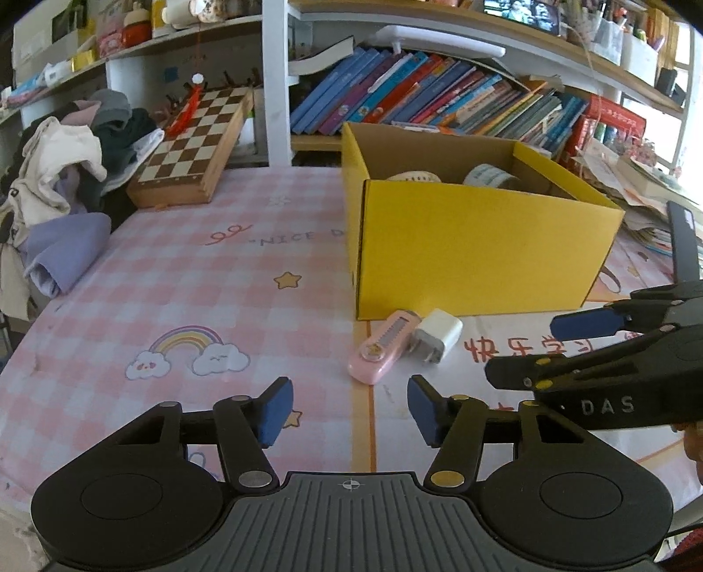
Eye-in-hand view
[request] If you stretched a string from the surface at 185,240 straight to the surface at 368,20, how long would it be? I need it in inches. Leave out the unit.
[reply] 21.7
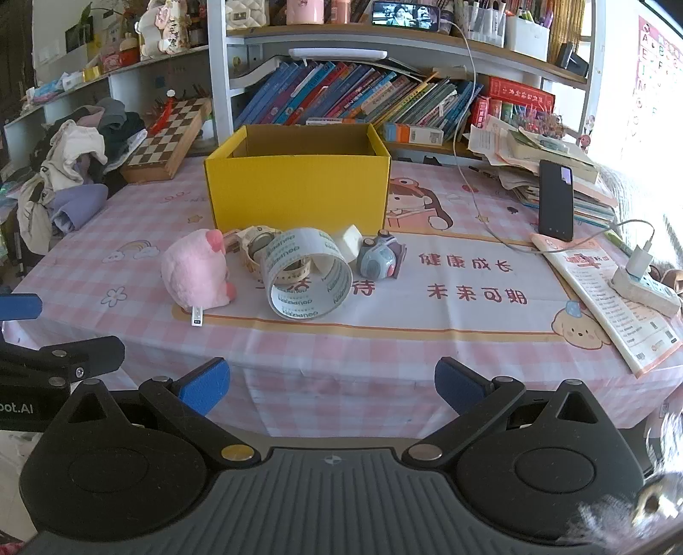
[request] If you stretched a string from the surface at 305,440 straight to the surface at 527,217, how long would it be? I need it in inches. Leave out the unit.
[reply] 21.6
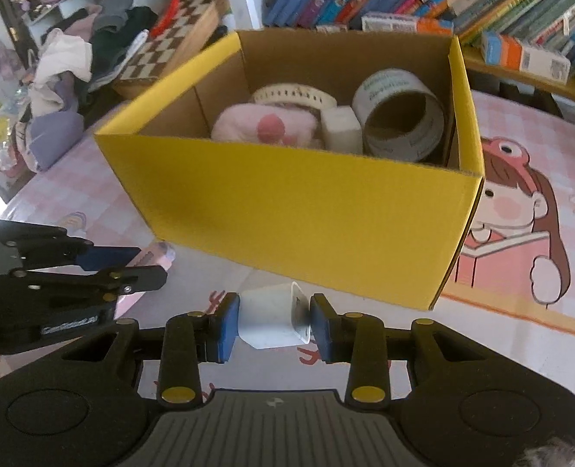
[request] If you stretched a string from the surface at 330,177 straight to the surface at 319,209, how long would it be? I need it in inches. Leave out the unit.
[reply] 1.0
